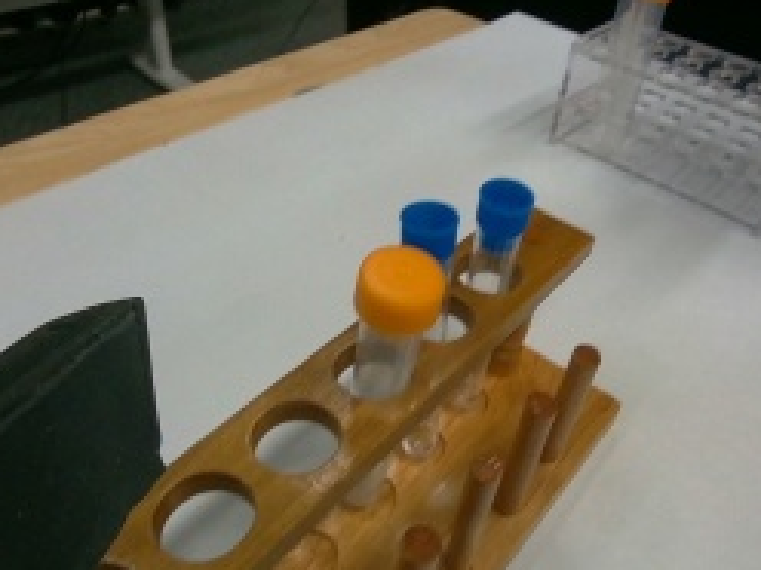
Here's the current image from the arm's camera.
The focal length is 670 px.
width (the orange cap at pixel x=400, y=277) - 20 millimeters.
